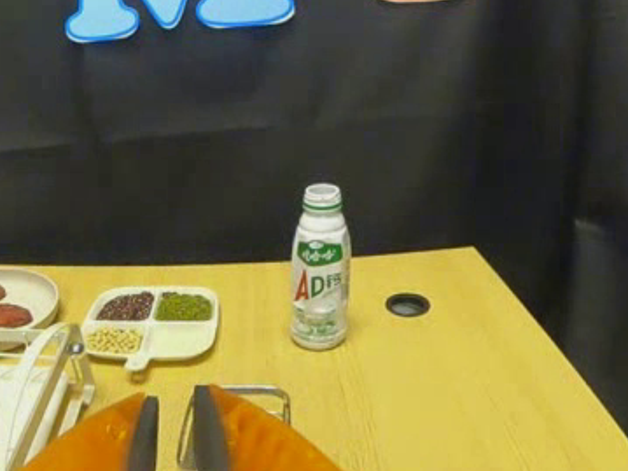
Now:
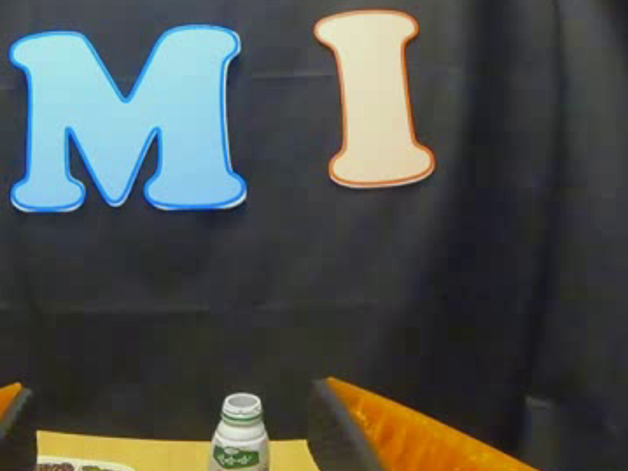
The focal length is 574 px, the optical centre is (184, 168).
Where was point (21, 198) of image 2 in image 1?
[76, 30]
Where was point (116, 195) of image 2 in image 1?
[169, 17]
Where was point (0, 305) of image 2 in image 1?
[65, 142]
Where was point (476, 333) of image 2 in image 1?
[521, 153]
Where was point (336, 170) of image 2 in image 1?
out of view
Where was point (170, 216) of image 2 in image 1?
[223, 35]
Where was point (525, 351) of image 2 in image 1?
[568, 173]
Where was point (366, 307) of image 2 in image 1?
[417, 124]
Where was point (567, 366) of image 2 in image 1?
[610, 187]
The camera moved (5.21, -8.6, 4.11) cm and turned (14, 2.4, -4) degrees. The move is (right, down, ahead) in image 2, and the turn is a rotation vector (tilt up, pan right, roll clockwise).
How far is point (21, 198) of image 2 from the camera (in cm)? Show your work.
Match in image 1: (76, 30)
Lens distortion: too large to triangulate
Estimated depth ≈ 82.5 cm
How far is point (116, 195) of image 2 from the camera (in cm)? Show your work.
Match in image 1: (169, 17)
Lens distortion: too large to triangulate
Estimated depth ≈ 82.4 cm
